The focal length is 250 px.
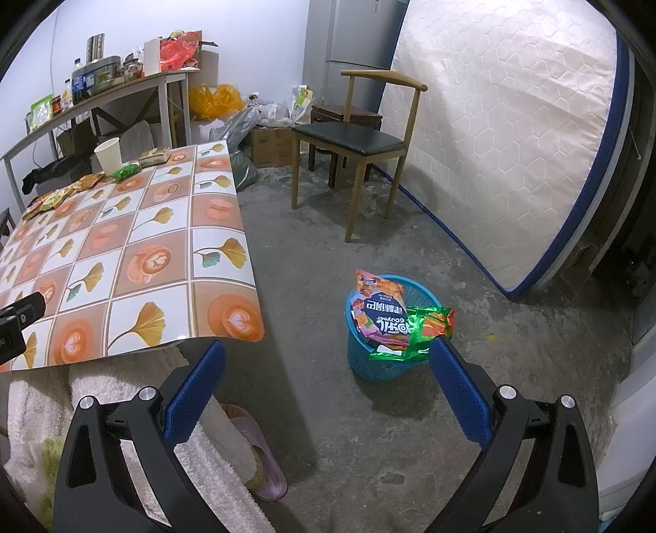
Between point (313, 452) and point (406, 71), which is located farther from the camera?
point (406, 71)

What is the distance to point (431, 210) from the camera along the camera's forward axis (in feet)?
4.32

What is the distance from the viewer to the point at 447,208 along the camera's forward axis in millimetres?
1194

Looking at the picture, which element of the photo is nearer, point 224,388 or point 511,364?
point 224,388

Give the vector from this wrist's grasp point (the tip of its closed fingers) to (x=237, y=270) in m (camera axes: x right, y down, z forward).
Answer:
(-0.101, -0.037, 0.148)

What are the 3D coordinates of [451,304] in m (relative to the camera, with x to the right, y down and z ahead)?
(0.485, 0.126, 0.882)

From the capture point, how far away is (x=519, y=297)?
0.94 meters

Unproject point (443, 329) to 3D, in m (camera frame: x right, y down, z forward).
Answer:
(0.274, 0.135, 0.529)

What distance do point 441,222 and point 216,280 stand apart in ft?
4.22

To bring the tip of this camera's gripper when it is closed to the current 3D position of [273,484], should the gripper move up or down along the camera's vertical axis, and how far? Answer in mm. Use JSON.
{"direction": "down", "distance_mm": 446}

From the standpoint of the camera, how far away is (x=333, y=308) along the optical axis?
828 millimetres

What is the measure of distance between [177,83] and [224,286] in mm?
1942

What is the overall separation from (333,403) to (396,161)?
57.00 inches

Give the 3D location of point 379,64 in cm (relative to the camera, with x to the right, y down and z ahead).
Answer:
(39.6, -152.5, 136.6)

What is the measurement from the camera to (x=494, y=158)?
0.85 metres

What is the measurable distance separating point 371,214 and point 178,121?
1.47 m

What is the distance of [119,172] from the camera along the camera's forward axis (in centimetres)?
39.3

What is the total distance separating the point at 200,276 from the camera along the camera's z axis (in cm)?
24.2

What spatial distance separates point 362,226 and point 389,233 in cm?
13.2

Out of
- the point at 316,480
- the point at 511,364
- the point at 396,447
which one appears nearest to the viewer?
the point at 316,480

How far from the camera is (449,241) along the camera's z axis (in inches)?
46.38

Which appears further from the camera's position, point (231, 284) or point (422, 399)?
point (422, 399)

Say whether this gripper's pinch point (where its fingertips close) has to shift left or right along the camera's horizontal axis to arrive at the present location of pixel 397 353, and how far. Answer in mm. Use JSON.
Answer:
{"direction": "right", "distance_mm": 140}

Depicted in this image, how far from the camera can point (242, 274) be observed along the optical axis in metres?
0.28

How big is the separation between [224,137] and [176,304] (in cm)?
132.1

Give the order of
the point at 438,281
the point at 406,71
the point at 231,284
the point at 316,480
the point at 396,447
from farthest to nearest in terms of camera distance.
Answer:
1. the point at 406,71
2. the point at 438,281
3. the point at 396,447
4. the point at 316,480
5. the point at 231,284

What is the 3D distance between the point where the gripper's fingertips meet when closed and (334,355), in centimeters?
61.4
